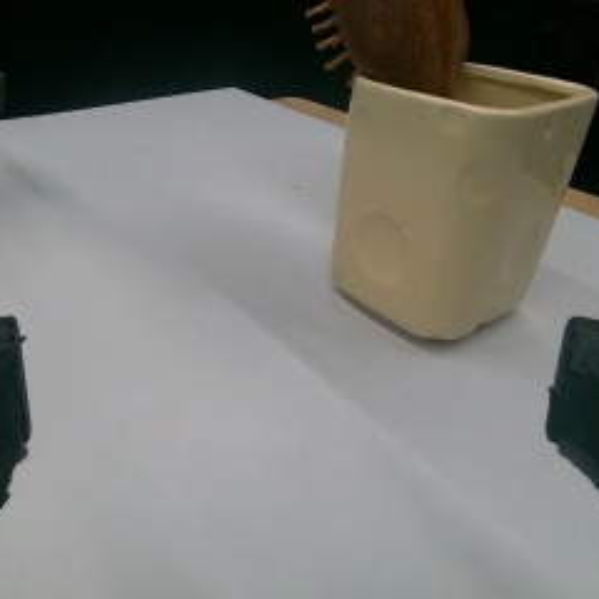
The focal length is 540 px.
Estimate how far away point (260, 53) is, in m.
1.307
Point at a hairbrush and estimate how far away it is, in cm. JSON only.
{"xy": [405, 43], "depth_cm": 23.3}
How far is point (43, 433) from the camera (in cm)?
20.9
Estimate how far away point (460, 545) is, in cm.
17.2
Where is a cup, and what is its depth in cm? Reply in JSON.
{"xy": [448, 198], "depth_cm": 21.3}
